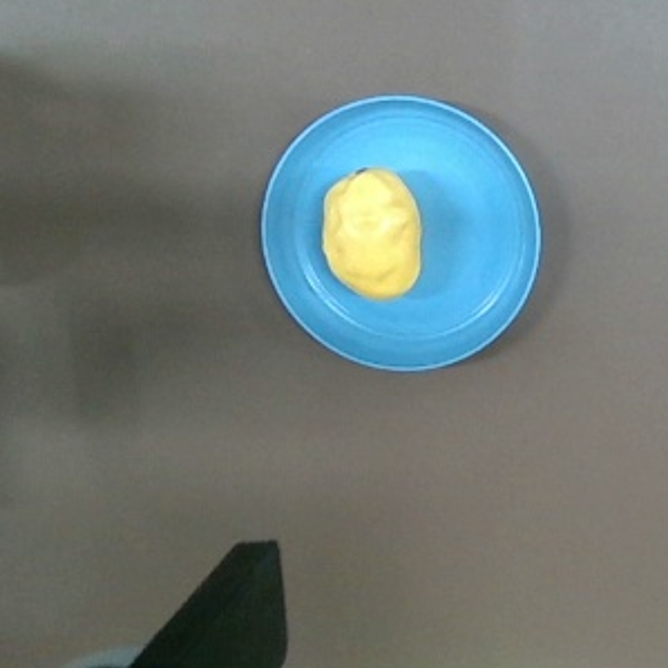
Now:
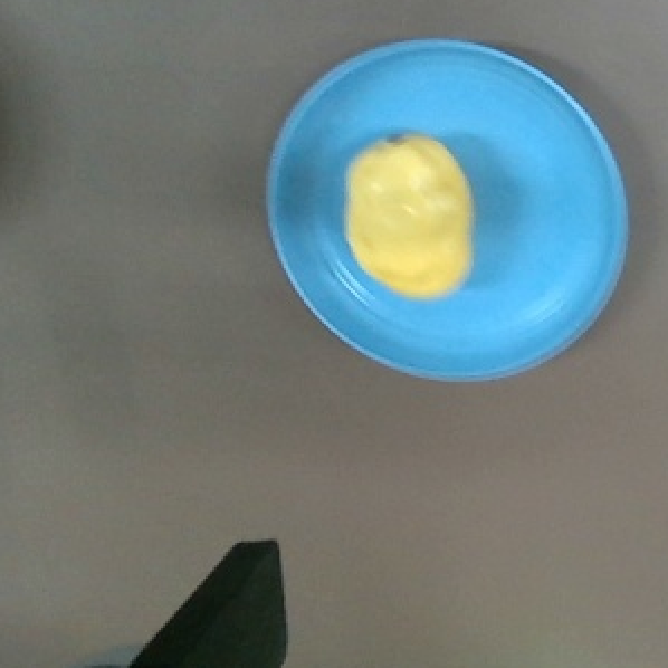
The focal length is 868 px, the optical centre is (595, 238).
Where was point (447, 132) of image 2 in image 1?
[402, 169]
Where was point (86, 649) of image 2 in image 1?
[80, 660]
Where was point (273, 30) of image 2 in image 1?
[268, 96]
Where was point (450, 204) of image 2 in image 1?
[403, 219]
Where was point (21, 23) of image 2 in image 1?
[72, 98]
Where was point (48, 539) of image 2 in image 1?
[55, 549]
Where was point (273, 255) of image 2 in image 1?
[263, 277]
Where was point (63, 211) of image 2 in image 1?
[93, 247]
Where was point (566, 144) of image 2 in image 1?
[493, 174]
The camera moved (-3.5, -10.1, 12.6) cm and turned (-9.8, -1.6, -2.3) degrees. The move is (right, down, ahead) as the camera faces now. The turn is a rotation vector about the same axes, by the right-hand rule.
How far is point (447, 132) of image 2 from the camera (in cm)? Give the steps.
Match in image 1: (402, 169)
Lens distortion: small
With the camera's turn undone = (402, 169) rotated by (9.8, 1.6, 2.3) degrees = (428, 9)
Disparity in y = 9 - 132 = -123 px
Pixels from centre = 9 - 238 = -229 px
Depth = (focal length * move down - pixels from centre * move ahead) / disparity = (868 * (-10.1) - (-229) * 12.6) / (-123) = (-8766.8 - (-2885.4)) / (-123) = -5881.4 / (-123) = 47.8 cm
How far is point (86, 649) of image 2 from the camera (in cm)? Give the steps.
Match in image 1: (80, 660)
Lens distortion: too large to triangulate
Estimated depth ~ 63.2 cm
